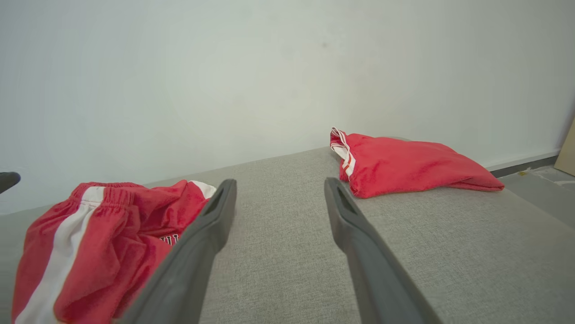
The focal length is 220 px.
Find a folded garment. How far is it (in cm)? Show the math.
Position in the image: (404, 164)
Edge pixels: (340, 161), (504, 186)
Span in pixels = √((504 − 340)² + (186 − 161)²) = 166 px
Actual span ≈ 21.4 cm
Distance = focal length × actual span ÷ span in pixels = 220 × 21.4 ÷ 166 = 28.4 cm
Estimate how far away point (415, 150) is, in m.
0.346
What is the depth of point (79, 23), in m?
0.461
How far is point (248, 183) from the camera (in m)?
0.371
